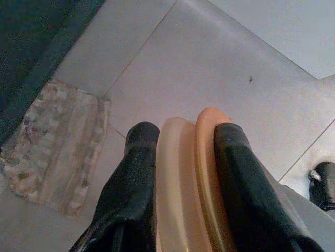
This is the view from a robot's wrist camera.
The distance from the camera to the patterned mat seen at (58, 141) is 27.7 inches.
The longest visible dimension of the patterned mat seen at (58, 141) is 16.1 inches.
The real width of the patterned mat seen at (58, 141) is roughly 11.2 inches.
